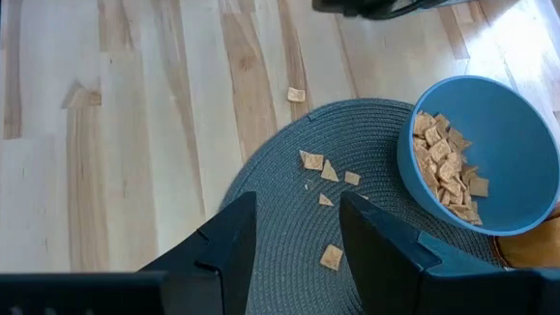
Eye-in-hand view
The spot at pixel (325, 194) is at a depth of 325 millimetres.
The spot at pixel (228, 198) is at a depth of 311 millimetres.
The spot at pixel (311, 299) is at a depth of 297 millimetres.
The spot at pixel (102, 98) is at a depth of 320 millimetres.
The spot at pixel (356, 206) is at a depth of 96 millimetres.
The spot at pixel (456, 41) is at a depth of 405 millimetres.
